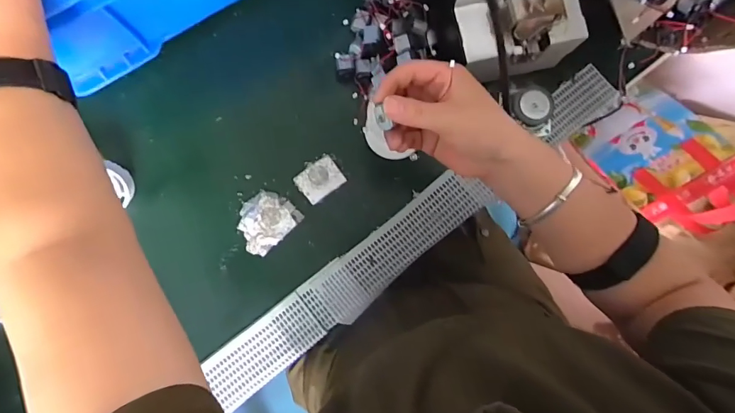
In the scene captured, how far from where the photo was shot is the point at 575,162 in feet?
2.868

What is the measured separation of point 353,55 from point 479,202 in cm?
21.1

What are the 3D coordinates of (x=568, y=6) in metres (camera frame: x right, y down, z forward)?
(0.196, -0.195, 0.409)

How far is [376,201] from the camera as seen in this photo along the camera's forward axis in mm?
461

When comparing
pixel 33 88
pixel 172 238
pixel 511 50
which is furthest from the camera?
pixel 172 238

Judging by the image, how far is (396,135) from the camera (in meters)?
0.322

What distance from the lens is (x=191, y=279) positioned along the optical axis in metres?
0.444

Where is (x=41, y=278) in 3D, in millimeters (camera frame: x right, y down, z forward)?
(-179, 40, 231)

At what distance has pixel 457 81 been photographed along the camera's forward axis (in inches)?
12.22

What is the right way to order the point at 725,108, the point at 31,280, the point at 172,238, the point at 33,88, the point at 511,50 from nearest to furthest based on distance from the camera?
the point at 31,280 < the point at 33,88 < the point at 511,50 < the point at 172,238 < the point at 725,108

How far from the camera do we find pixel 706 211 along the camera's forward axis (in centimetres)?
83.9

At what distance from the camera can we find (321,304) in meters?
0.447

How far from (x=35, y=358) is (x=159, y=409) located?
0.257 ft

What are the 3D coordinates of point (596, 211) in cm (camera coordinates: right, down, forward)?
(19.4, 0.4, 35.7)

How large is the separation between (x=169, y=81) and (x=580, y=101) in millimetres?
464

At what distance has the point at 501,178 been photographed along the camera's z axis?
0.337m

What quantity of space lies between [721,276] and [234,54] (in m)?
0.913

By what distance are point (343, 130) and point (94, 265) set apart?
275 millimetres

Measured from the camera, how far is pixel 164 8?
0.420m

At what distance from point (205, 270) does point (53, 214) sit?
0.208 meters

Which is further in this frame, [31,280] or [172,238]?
[172,238]

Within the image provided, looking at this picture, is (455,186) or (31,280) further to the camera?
(455,186)
